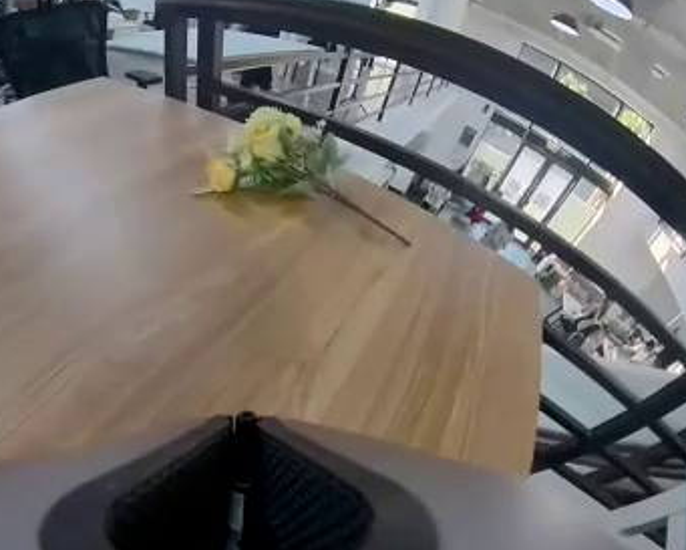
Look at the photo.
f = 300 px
In this photo, of the spot at column 43, row 339 and the black railing at column 505, row 93, the more distant one is the black railing at column 505, row 93.
For the spot at column 332, row 321 versus the spot at column 453, row 21, closer to the camera is the spot at column 332, row 321.
The real-world distance between the black railing at column 505, row 93 and the spot at column 286, row 148 is approximately 15 inches.
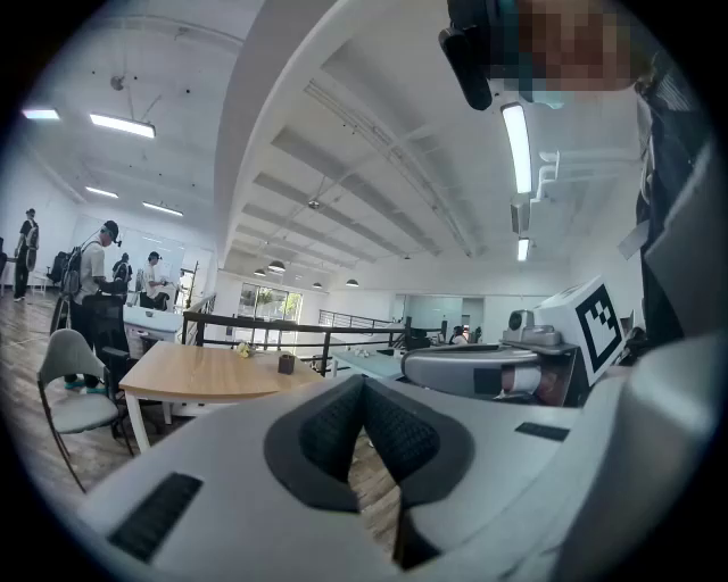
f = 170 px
In this photo, of the spot at column 433, row 185 and the spot at column 478, row 321, the more distant one is the spot at column 478, row 321.
For the spot at column 477, row 246 versus the spot at column 357, row 146, closer to the camera is the spot at column 357, row 146.
The real-world distance between the spot at column 478, row 321 and the spot at column 477, row 246 is approximately 86 inches.
